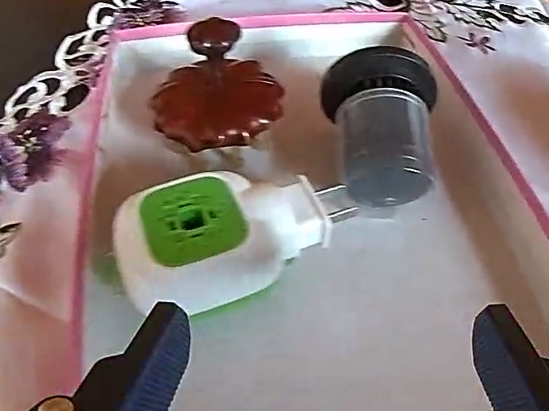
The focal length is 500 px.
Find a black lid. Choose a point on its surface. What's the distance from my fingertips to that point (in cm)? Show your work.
Where the fingertips would meet: pixel (328, 306), depth ≈ 13.1 cm
Black lid: pixel (371, 66), depth ≈ 22.0 cm
Forward = object depth - fingertip depth = 22.0 - 13.1 = 8.9 cm
Right of the fingertips ≈ 1.9 cm
Down from the fingertips ≈ -8.5 cm
Straight-line distance = √(forward² + right² + down²) = √(8.9² + 1.9² + (-8.5)²) = 12.5 cm
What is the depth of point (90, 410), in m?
0.071
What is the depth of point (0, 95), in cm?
26.3
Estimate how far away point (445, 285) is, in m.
0.204
